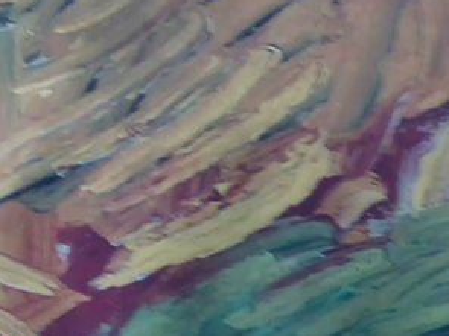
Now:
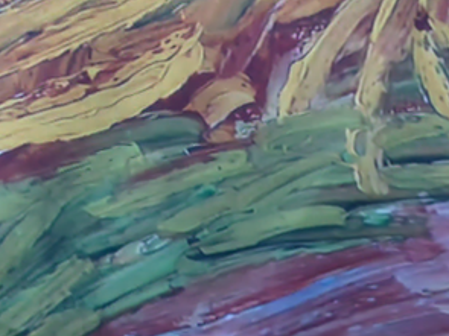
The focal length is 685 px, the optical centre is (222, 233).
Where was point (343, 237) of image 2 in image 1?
out of view
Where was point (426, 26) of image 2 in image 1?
out of view
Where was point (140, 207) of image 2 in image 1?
[281, 316]
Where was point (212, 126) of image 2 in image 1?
[345, 228]
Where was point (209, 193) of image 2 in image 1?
[348, 295]
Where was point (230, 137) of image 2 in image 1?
[365, 237]
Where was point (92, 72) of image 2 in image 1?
[222, 188]
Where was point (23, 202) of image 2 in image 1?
[167, 323]
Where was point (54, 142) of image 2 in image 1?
[192, 260]
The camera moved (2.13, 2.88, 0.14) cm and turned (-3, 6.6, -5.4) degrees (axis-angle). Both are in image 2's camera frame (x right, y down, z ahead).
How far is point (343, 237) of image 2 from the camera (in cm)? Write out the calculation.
Same point in image 1: out of view, so can't triangulate
Depth by eye ≈ 26.9 cm
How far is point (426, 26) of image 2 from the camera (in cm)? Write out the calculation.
Same point in image 1: out of view, so can't triangulate
Depth by eye ≈ 26.8 cm
